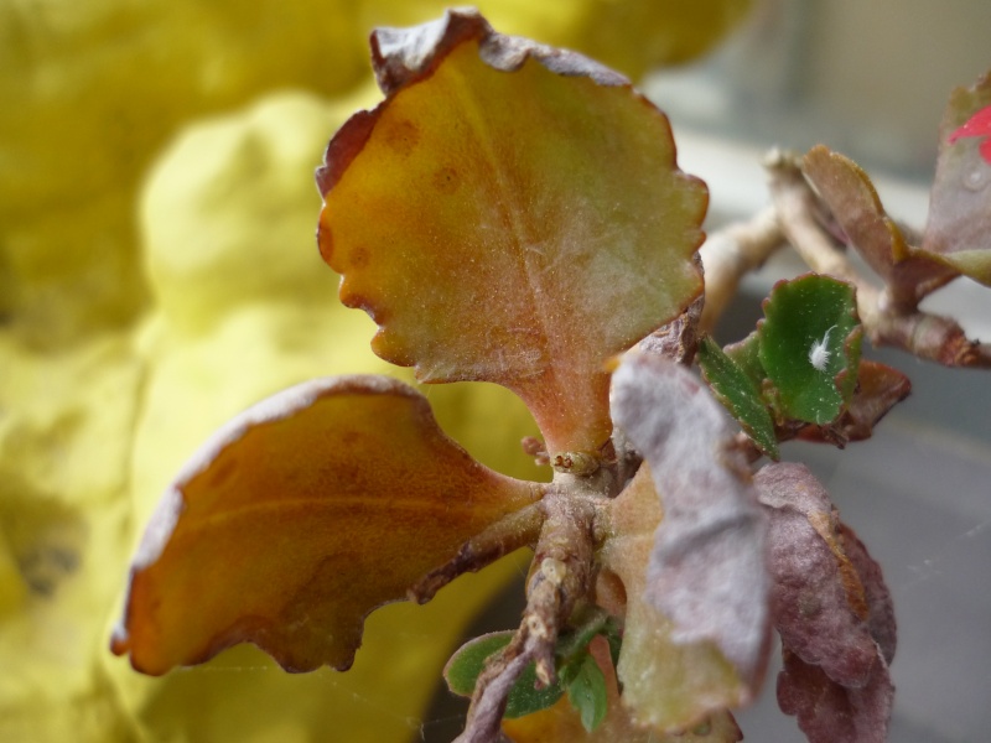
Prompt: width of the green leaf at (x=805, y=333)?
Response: Close to 1.2cm.

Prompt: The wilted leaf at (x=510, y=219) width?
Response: It measures about 4.1cm.

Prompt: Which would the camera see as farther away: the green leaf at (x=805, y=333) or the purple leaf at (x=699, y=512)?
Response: The green leaf sits farther back.

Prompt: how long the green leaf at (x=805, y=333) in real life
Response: Around 1.9cm long.

